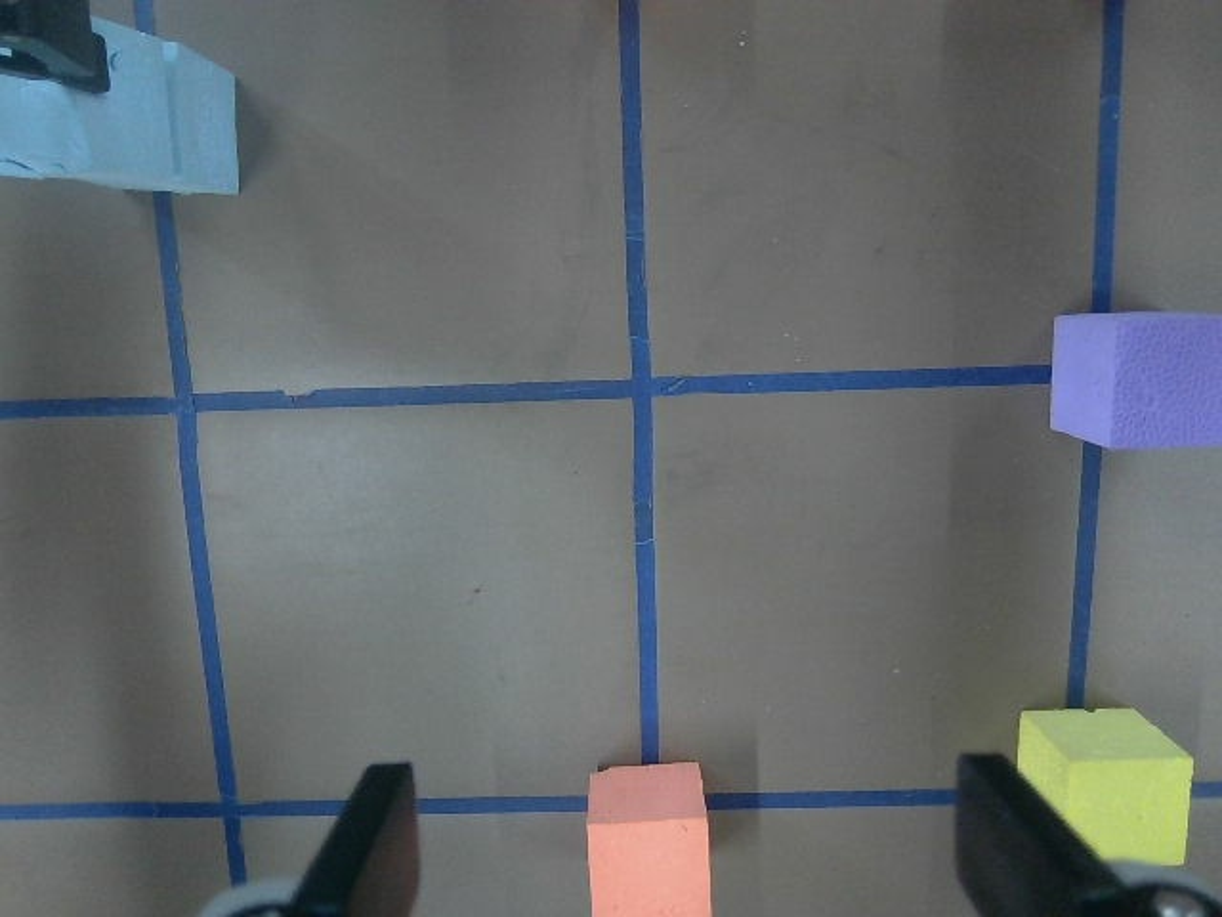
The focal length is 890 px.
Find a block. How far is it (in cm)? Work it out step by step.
Pixel: (646, 822)
Edge pixels: (589, 845), (708, 838)
Size in the image = sqrt((708 - 589)**2 + (845 - 838)**2) = 119 px
Physical size ~ 5.9 cm
Depth = focal length * physical size / size in the image = 890 * 5.9 / 119 = 44.1 cm
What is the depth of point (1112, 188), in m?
0.444
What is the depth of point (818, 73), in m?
0.438
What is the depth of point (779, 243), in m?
0.453
